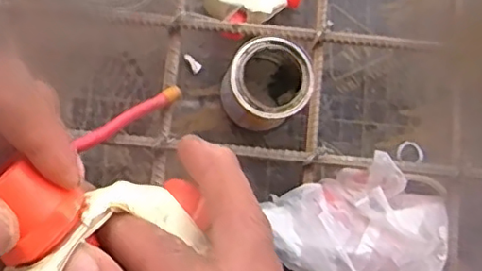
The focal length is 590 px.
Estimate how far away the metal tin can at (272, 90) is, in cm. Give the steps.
Endpoints: (265, 36), (265, 132)
True span ~ 10.1 cm
Apparent span = 132 - 36 = 96 px
Depth = focal length * true span / apparent span = 590 * 10.1 / 96 = 62.1 cm
